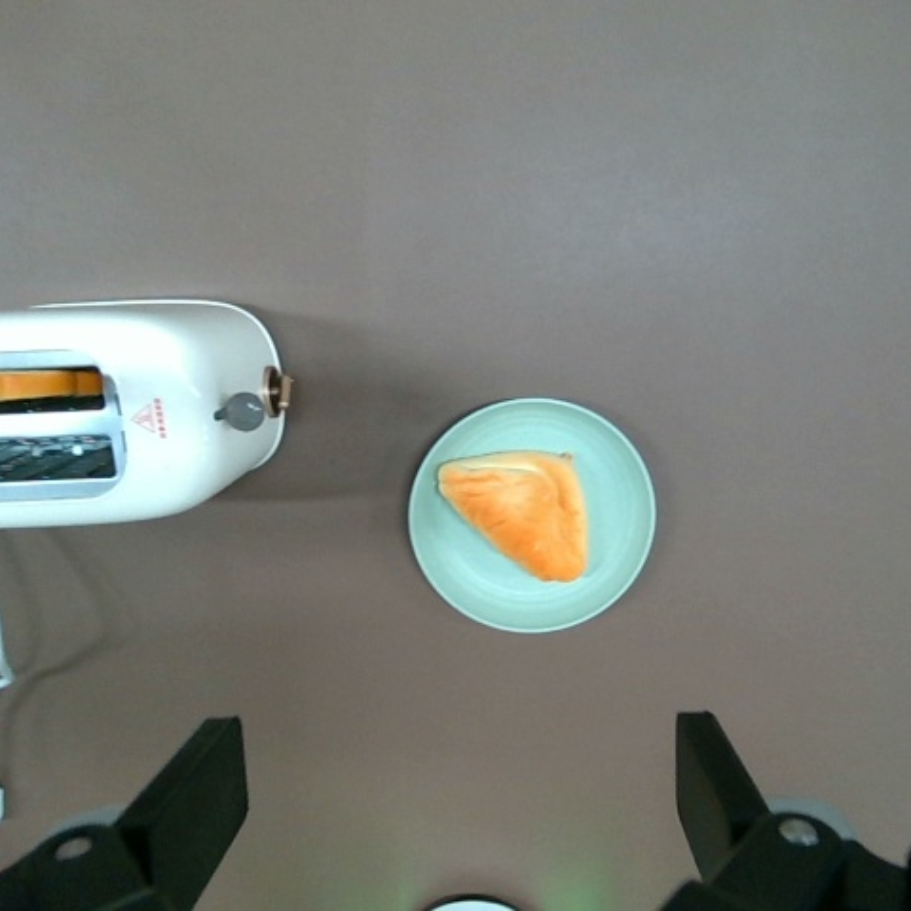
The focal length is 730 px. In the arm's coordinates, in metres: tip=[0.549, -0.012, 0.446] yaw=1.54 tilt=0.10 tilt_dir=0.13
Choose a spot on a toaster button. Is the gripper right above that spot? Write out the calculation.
Toaster button: pixel (241, 410)
Where the gripper would land: (494, 398)
Error right in the image ≈ -0.151 m
Error up in the image ≈ 0.017 m
Image right, in the arm's axes = (cos(yaw), sin(yaw)) = (cos(1.54), sin(1.54)) = (0.031, 1.000)
Image up, in the arm's axes = (-sin(yaw), cos(yaw)) = (-1.000, 0.031)
Move = error right · image right + error up · image up = -0.151 · (0.031, 1.000) + 0.017 · (-1.000, 0.031) = (-0.022, -0.150) m
Target = tip + move = (0.549, -0.012) + (-0.022, -0.150) = (0.527, -0.162) m
Length of the move = √((-0.022)² + (-0.150)²) = 0.152 m
Lined up (within 0.02 m)? 0.152 ≥ 0.02, so no
